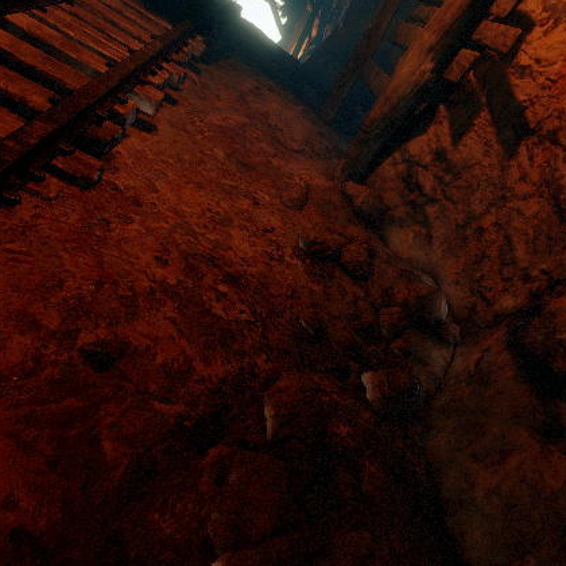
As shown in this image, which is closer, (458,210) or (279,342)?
(279,342)

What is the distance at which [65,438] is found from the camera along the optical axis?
112cm

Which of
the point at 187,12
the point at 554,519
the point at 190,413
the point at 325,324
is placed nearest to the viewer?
the point at 190,413

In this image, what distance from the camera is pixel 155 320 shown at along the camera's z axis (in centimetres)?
154

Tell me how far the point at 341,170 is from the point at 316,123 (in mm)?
1967

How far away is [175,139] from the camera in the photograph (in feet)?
10.3

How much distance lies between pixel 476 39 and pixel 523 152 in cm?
95

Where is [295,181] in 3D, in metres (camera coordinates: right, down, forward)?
(0.12, -0.82, 3.55)

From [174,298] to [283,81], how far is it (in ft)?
20.9

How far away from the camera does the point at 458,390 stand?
7.25 feet

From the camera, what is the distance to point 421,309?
8.58 feet

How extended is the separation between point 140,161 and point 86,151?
0.37 meters

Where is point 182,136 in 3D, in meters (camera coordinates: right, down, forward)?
(-0.70, -1.05, 3.25)

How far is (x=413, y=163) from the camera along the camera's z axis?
361cm

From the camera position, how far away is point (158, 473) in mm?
1218

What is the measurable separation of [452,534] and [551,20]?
323 cm

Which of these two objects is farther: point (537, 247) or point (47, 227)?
point (537, 247)

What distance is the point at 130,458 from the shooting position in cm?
118

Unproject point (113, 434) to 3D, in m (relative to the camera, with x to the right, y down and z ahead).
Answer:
(-0.45, 0.41, 1.20)

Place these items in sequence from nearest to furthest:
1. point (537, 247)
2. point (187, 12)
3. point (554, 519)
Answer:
point (554, 519)
point (537, 247)
point (187, 12)

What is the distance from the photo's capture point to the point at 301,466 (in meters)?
1.48

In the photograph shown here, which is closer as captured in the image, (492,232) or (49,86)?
(49,86)

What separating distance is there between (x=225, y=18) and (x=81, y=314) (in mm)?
6792
